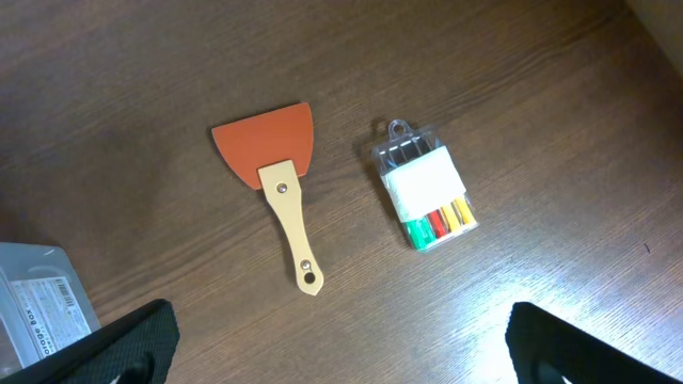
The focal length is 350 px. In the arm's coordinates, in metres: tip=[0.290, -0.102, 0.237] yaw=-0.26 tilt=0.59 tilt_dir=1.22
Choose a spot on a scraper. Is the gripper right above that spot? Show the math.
Scraper: pixel (264, 143)
Going straight down, the gripper lands at: (322, 267)
Offset right in the image ≈ -0.060 m
Offset up in the image ≈ 0.120 m
Image right, in the arm's axes = (cos(yaw), sin(yaw)) = (cos(-0.26), sin(-0.26)) = (0.966, -0.257)
Image up, in the arm's axes = (-sin(yaw), cos(yaw)) = (0.257, 0.966)
Move = offset right · image right + offset up · image up = -0.060 · (0.966, -0.257) + 0.120 · (0.257, 0.966) = (-0.027, 0.131) m
Goal = tip + move = (0.290, -0.102) + (-0.027, 0.131) = (0.263, 0.029) m
Distance to move = √((-0.027)² + 0.131²) = 0.134 m
Lined up (within 0.02 m)? 0.134 ≥ 0.02, so no
